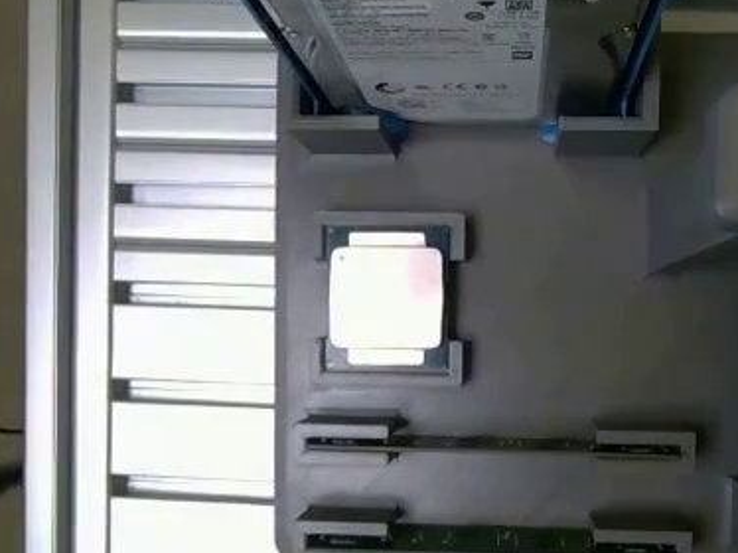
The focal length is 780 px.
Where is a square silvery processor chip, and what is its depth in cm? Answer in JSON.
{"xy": [385, 287], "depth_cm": 29.0}
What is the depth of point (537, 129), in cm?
29.5
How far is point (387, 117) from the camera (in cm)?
28.1
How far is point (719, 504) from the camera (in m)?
0.30
